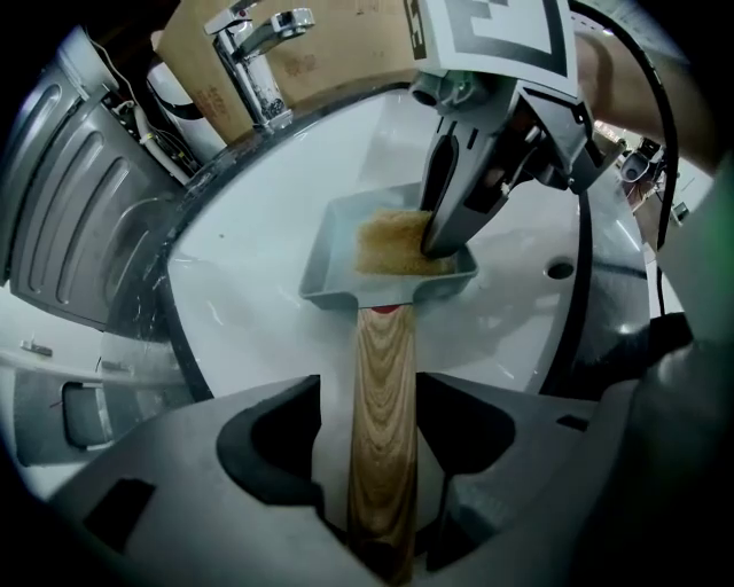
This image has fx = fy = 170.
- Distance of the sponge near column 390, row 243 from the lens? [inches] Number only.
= 5
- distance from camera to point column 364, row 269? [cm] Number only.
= 14
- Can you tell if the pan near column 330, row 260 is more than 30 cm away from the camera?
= no
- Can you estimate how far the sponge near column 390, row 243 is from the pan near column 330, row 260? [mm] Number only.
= 111
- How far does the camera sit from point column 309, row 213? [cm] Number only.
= 25
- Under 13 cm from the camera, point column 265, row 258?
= no
